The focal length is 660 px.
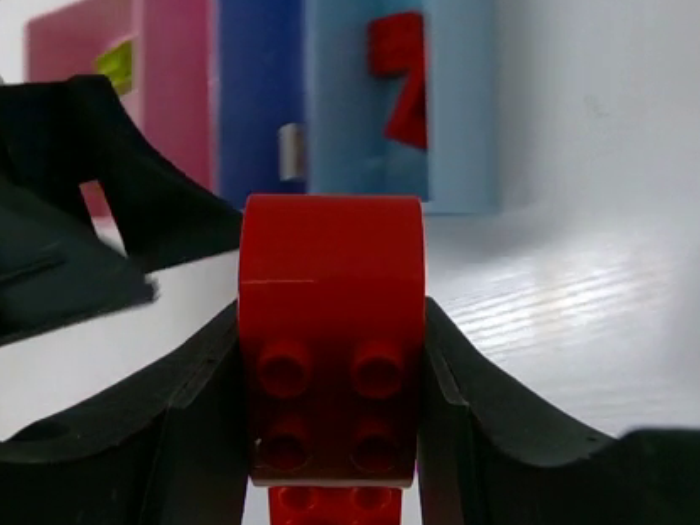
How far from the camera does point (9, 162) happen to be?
276 millimetres

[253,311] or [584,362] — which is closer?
[253,311]

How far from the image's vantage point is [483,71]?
345 mm

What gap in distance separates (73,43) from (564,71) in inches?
16.21

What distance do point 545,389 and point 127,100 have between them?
405 mm

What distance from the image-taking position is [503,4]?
35.4 centimetres

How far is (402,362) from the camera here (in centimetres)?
11.3

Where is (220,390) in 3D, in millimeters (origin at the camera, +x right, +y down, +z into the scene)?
(-20, 19, 102)

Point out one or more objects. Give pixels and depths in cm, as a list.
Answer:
- red brick (331, 264): 11.2 cm
- red lego (397, 43): 36.8 cm

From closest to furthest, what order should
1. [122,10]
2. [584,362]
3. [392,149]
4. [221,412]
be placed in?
1. [221,412]
2. [584,362]
3. [392,149]
4. [122,10]

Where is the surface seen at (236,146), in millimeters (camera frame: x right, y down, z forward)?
(-69, -71, 400)

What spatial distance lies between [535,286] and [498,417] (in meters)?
0.279

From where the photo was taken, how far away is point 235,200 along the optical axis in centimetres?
40.0

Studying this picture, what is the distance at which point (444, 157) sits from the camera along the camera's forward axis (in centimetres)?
30.8

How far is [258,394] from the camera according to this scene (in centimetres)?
11.7

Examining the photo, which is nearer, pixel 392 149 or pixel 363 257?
pixel 363 257

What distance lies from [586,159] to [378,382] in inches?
10.06

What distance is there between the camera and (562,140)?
1.107ft
